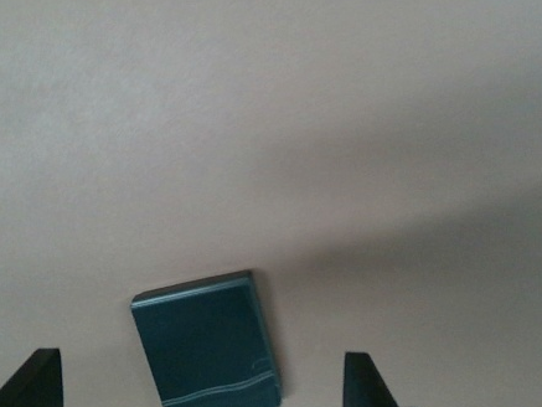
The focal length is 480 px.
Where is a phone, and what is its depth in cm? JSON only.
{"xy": [207, 348], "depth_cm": 27.3}
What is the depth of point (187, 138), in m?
0.269
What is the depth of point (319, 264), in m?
0.274
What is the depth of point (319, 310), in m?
0.279
